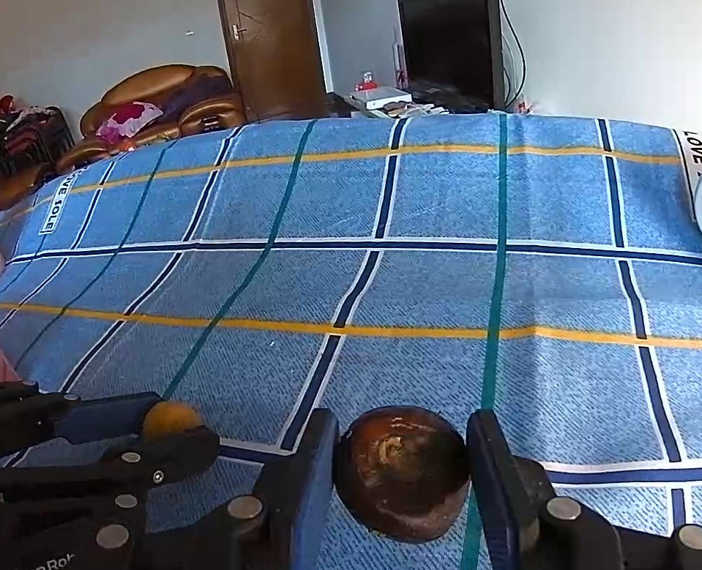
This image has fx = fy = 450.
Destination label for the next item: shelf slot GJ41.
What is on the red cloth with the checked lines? The cloth with the checked lines is actually blue, not red.
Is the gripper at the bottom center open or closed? It is partly open, with its two jaws on either side of a round object.
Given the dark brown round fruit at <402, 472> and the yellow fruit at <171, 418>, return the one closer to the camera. The dark brown round fruit.
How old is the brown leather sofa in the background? The photo can't show how old the sofa is.
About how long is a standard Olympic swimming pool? A standard Olympic swimming pool is 50 meters long.
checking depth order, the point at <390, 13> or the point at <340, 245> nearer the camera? The point at <340, 245>.
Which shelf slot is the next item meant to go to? The next item is meant to go to shelf slot GJ41.
